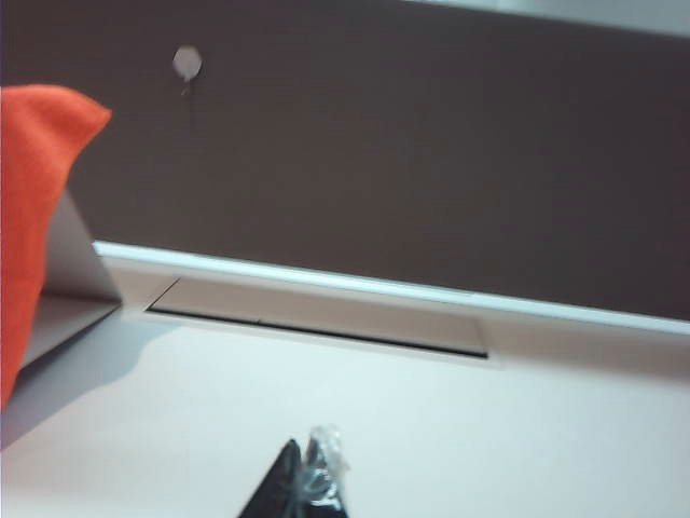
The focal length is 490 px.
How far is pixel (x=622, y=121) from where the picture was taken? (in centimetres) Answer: I'd say 55.1 centimetres.
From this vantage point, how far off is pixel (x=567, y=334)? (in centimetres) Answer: 60.5 centimetres, roughly.
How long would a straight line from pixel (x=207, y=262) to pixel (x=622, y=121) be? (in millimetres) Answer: Around 525 millimetres.
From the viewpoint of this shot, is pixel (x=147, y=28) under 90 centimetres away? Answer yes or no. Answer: Yes
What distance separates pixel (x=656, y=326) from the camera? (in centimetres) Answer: Maybe 64.1 centimetres.
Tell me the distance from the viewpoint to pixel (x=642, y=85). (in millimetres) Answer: 537 millimetres or so.
